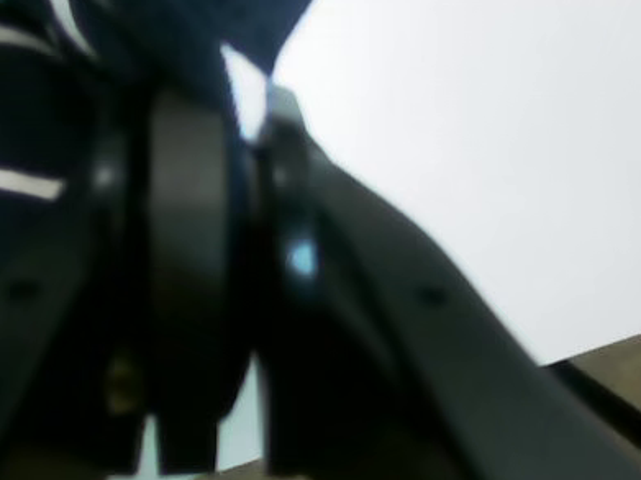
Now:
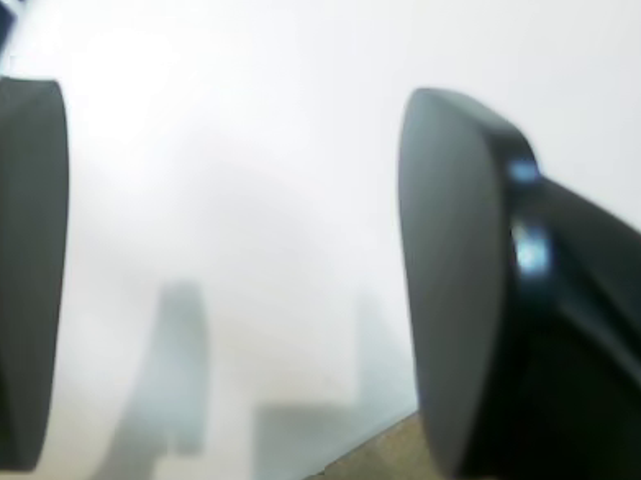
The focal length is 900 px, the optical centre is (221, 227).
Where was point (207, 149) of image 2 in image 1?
[428, 3]
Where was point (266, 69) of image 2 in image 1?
out of view
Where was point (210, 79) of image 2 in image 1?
out of view
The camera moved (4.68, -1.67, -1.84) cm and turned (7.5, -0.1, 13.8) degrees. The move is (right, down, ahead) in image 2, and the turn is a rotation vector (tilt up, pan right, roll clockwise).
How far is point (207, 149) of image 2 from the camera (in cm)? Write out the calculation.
In image 1: (428, 3)
Lens distortion: small
Corrected for the turn = (428, 3) rotated by (-7.5, 0.1, -13.8) degrees = (380, 82)
Parallax in x = 380 − 207 = 173 px
Pixels from centre = 380 − 221 = 159 px
Depth = (focal length × move right − pixels from centre × move ahead) ÷ parallax = (900 × 4.68 − 159 × (-1.84)) ÷ 173 = (4212 − (-292.56)) ÷ 173 = 4504.56 ÷ 173 = 26.0 cm
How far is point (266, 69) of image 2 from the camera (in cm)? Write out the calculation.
In image 1: out of view, so can't triangulate
Estimated depth ≈ 26.3 cm
